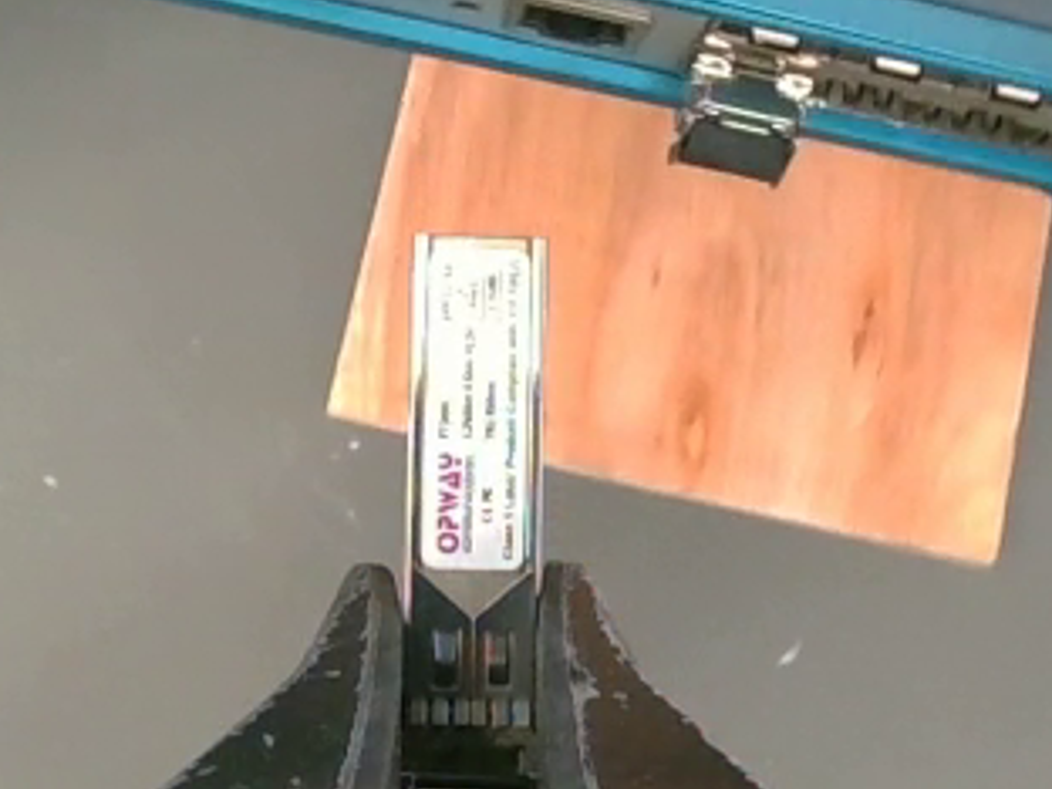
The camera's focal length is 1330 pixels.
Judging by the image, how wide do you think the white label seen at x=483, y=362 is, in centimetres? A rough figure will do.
Approx. 1 cm.

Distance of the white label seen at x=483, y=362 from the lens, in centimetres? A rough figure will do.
Approx. 13 cm.

